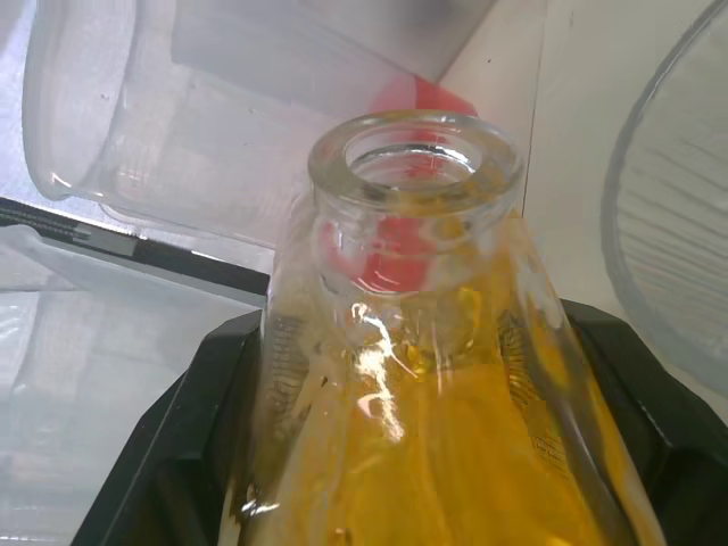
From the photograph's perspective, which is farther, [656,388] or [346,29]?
[346,29]

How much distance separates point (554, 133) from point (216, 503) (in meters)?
0.28

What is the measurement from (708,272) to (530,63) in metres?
0.23

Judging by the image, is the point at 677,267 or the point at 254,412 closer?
the point at 254,412

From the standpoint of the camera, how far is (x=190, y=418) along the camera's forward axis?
6.1cm

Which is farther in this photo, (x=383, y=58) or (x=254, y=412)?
(x=383, y=58)

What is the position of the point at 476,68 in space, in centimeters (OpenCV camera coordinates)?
(9.9, -18.0, 39.4)

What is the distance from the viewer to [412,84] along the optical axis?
1.131 ft

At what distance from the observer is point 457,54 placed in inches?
15.02

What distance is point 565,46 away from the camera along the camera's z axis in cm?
29.2

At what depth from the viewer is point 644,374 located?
0.216ft

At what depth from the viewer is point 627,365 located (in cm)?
6.7

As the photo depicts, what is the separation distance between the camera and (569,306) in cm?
8.0

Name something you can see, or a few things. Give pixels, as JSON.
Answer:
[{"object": "clear yellow liquid", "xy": [454, 456]}]

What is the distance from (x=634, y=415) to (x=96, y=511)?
7.3 cm

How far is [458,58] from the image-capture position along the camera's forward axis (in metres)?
0.39

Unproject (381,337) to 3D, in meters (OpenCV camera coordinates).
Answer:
(0.003, 0.011, 0.076)

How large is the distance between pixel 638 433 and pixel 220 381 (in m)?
0.06
